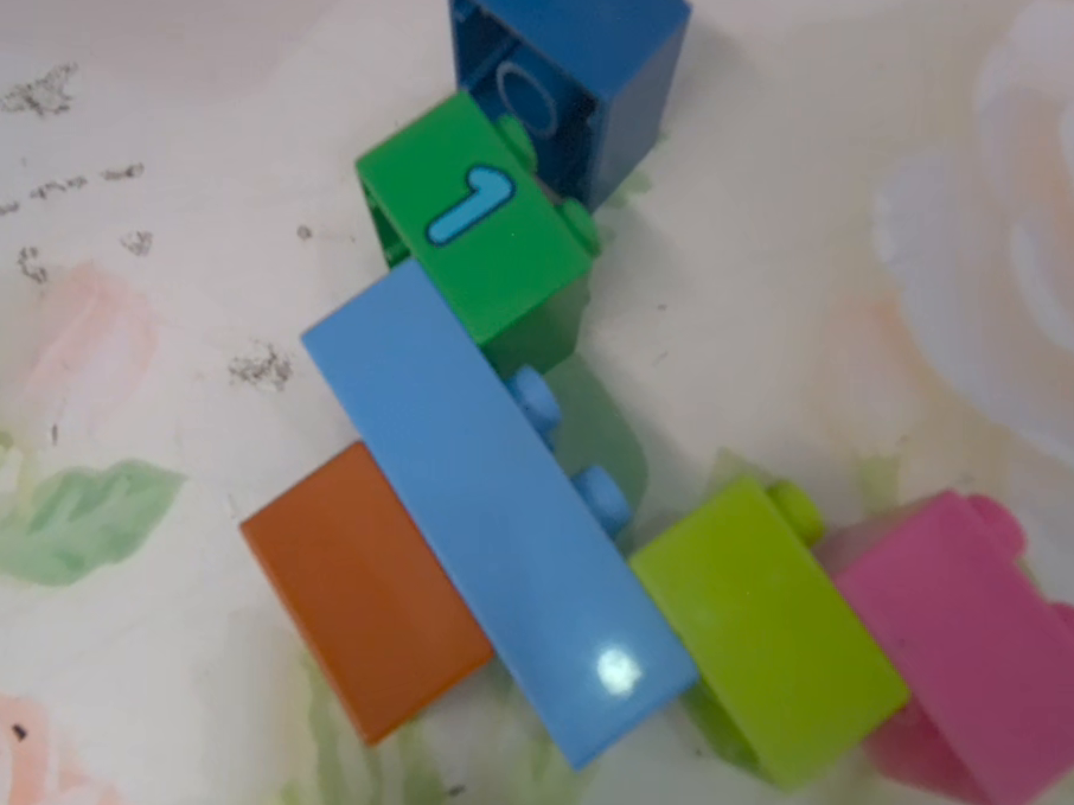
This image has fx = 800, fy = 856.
- Moving a pointer rightward across the image, is the orange brick near x=365, y=591 reached after the pink brick near x=998, y=655?
- no
- If this image were projected onto a see-through screen, is the pink brick near x=998, y=655 on the right or left for viewers behind the screen?
- left
